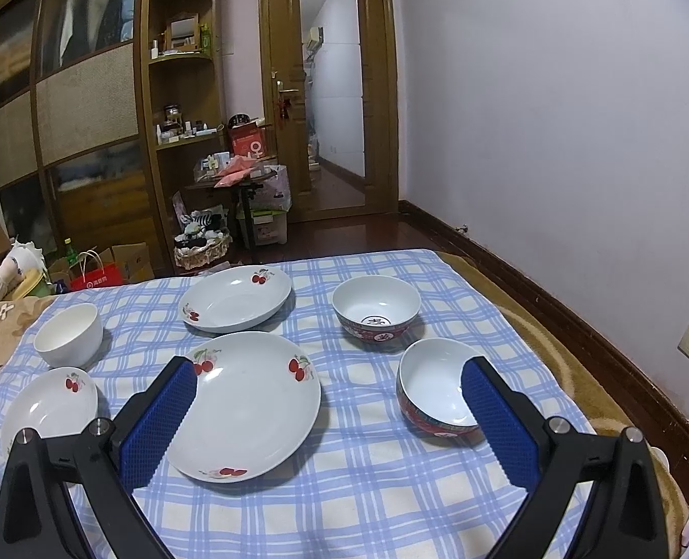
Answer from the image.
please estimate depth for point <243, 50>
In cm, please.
About 149.5 cm

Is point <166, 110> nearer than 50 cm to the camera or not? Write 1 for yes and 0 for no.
0

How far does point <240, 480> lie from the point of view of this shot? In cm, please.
About 21.1 cm

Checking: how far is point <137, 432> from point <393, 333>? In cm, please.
About 32.0 cm

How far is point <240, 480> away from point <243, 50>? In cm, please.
About 211.4 cm

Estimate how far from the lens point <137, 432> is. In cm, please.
About 6.0 cm

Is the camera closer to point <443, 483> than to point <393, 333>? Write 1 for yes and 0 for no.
1

